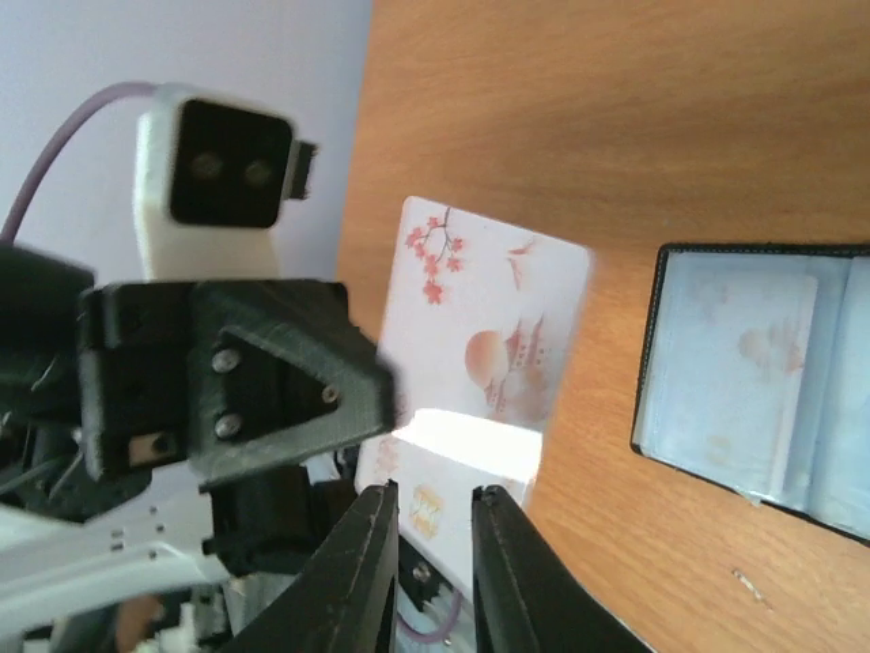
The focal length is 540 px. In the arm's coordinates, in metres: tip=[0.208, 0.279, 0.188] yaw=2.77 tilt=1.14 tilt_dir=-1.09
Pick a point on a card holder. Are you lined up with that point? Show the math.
Card holder: at (753, 400)
Going straight down, the gripper lands at: (864, 470)
Offset right in the picture ≈ -0.034 m
Offset up in the picture ≈ 0.024 m
Picture right, in the arm's axes = (cos(yaw), sin(yaw)) = (cos(2.77), sin(2.77)) = (-0.932, 0.363)
Picture up, in the arm's axes = (-sin(yaw), cos(yaw)) = (-0.363, -0.932)
Move = offset right · picture right + offset up · picture up = -0.034 · (-0.932, 0.363) + 0.024 · (-0.363, -0.932) = (0.023, -0.035) m
Goal = tip + move = (0.208, 0.279) + (0.023, -0.035) = (0.231, 0.244) m
Length of the move = √(0.023² + (-0.035)²) = 0.042 m
Lined up (within 0.02 m)? 0.042 ≥ 0.02, so no
